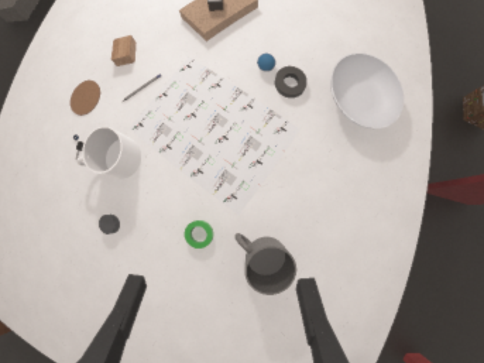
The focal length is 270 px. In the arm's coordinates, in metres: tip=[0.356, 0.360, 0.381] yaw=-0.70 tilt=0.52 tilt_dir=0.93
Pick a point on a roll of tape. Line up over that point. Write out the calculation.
Roll of tape: at (192, 240)
Where the gripper would land: (241, 226)
Offset right in the picture ≈ -0.092 m
Offset up in the picture ≈ -0.028 m
Picture right, in the arm's axes = (cos(yaw), sin(yaw)) = (cos(-0.70), sin(-0.70)) = (0.765, -0.644)
Picture up, in the arm's axes = (-sin(yaw), cos(yaw)) = (0.644, 0.765)
Move = offset right × picture right + offset up × picture up = -0.092 × (0.765, -0.644) + (-0.028) × (0.644, 0.765) = (-0.088, 0.038) m
New position = tip + move = (0.356, 0.360) + (-0.088, 0.038) = (0.268, 0.398) m
Distance to move = √((-0.088)² + 0.038²) = 0.096 m
Lined up before the move (within 0.02 m)? 0.096 ≥ 0.02, so no
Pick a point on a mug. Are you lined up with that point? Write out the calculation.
Mug: at (267, 264)
Where the gripper would land: (241, 226)
Offset right in the picture ≈ 0.050 m
Offset up in the picture ≈ -0.076 m
Picture right, in the arm's axes = (cos(yaw), sin(yaw)) = (cos(-0.70), sin(-0.70)) = (0.765, -0.644)
Picture up, in the arm's axes = (-sin(yaw), cos(yaw)) = (0.644, 0.765)
Move = offset right × picture right + offset up × picture up = 0.050 × (0.765, -0.644) + (-0.076) × (0.644, 0.765) = (-0.011, -0.090) m
New position = tip + move = (0.356, 0.360) + (-0.011, -0.090) = (0.345, 0.270) m
Distance to move = √((-0.011)² + (-0.090)²) = 0.091 m
Lined up (within 0.02 m)? 0.091 ≥ 0.02, so no
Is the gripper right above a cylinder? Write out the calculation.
Cylinder: at (109, 223)
Where the gripper would land: (241, 226)
Offset right in the picture ≈ -0.267 m
Offset up in the picture ≈ -0.005 m
Picture right, in the arm's axes = (cos(yaw), sin(yaw)) = (cos(-0.70), sin(-0.70)) = (0.765, -0.644)
Picture up, in the arm's axes = (-sin(yaw), cos(yaw)) = (0.644, 0.765)
Move = offset right × picture right + offset up × picture up = -0.267 × (0.765, -0.644) + (-0.005) × (0.644, 0.765) = (-0.207, 0.168) m
New position = tip + move = (0.356, 0.360) + (-0.207, 0.168) = (0.149, 0.528) m
Distance to move = √((-0.207)² + 0.168²) = 0.267 m
Lined up (within 0.02 m)? 0.267 ≥ 0.02, so no
